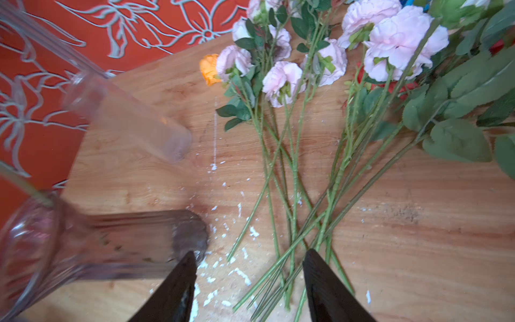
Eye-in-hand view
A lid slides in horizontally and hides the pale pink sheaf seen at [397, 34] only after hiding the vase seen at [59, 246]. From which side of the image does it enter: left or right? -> left
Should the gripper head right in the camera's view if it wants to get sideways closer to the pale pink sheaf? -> yes
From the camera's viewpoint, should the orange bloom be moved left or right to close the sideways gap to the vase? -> left
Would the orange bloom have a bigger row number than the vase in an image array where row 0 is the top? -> no
